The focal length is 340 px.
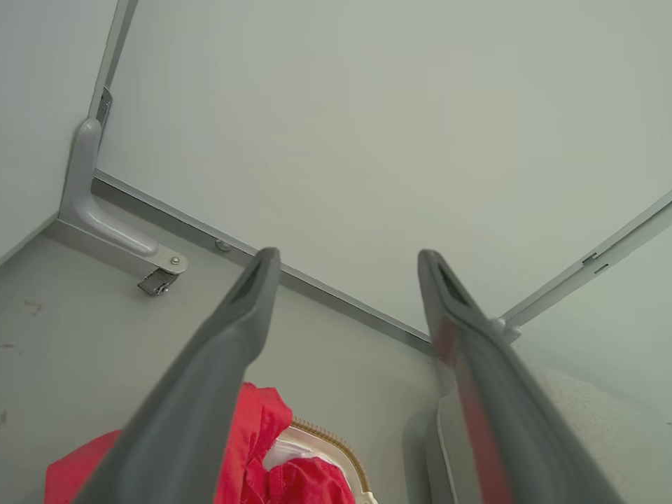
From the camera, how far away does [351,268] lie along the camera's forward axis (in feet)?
2.508

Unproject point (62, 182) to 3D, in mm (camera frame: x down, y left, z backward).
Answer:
(-101, 397, -481)

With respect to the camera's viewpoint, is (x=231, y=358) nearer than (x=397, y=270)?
Yes

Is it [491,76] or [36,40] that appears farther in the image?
[491,76]

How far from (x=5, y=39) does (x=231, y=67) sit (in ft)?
0.992

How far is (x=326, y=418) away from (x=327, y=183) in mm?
447

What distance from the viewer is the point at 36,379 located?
0.442 metres

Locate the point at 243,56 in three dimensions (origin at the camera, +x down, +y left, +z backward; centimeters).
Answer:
(-29.8, 13.9, -50.5)

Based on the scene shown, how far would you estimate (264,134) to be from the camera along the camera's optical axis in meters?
0.581

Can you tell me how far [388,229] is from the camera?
0.698 metres

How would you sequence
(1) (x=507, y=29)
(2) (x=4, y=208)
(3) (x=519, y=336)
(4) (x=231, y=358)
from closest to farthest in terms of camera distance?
(4) (x=231, y=358), (2) (x=4, y=208), (1) (x=507, y=29), (3) (x=519, y=336)

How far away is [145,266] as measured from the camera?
64.6 cm

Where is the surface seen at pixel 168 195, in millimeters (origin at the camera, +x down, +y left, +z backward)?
(-110, 324, -657)

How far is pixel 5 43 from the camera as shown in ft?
0.848

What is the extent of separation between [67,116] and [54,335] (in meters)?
0.312

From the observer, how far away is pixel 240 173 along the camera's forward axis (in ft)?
2.055

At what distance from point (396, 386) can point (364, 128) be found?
1.954ft

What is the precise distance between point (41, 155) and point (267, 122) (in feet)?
1.027

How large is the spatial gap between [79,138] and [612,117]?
0.824 metres

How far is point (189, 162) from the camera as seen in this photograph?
0.612m

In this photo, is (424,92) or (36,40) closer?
(36,40)

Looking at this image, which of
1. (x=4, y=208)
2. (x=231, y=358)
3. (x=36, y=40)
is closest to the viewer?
(x=231, y=358)

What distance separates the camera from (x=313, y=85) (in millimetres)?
530
